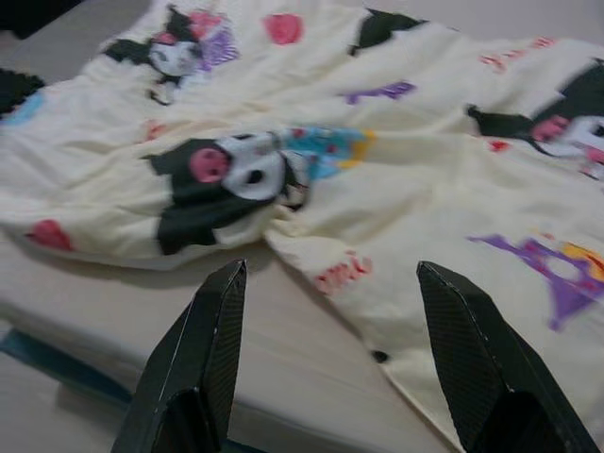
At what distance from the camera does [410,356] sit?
37.4cm

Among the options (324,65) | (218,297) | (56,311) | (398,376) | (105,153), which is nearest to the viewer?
(218,297)

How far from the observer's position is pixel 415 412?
0.380 meters

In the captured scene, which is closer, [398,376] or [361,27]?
[398,376]

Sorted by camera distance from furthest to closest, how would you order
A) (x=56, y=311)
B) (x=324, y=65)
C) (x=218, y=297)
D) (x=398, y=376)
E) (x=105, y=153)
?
(x=324, y=65) → (x=105, y=153) → (x=56, y=311) → (x=398, y=376) → (x=218, y=297)

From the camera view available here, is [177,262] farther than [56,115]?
No

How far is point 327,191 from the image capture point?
47.2 cm

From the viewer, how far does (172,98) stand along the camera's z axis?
0.604 metres

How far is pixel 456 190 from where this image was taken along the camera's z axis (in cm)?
47.2

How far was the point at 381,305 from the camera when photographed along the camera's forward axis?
1.279 feet

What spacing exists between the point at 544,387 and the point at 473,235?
37.6 centimetres

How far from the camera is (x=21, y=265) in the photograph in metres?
0.471

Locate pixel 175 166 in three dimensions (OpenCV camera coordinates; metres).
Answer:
(-0.143, -0.064, 0.435)

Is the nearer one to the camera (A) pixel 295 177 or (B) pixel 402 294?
(B) pixel 402 294

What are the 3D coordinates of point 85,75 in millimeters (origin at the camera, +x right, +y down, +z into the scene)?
(-365, -249, 652)

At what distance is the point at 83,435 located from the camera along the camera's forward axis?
73.8cm

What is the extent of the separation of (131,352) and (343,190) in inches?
11.62

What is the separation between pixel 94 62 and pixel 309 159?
0.456m

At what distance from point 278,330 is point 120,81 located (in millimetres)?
460

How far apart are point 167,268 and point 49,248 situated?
0.456 feet

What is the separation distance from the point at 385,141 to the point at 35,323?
0.474 m

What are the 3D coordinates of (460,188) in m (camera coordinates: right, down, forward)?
(0.190, -0.043, 0.474)

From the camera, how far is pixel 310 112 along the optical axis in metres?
0.520
